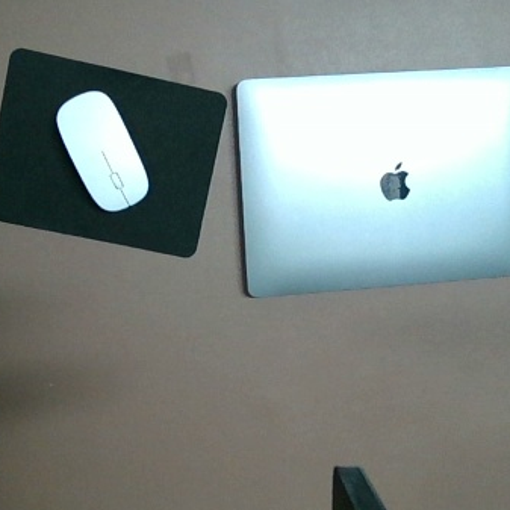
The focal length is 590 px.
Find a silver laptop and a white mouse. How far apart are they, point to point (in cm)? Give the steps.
Silver laptop: at (389, 180), depth ≈ 57.7 cm
White mouse: at (105, 152), depth ≈ 54.0 cm
Difference across the image ≈ 27.5 cm
Depth difference = 57.7 - 54.0 = 3.7 cm
Straight-line distance = sqrt(difference across the image^2 + depth difference^2) = sqrt(27.5^2 + 3.7^2) = 27.7 cm
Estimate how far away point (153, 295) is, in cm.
58.4
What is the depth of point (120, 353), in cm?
59.0
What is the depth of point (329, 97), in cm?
56.1
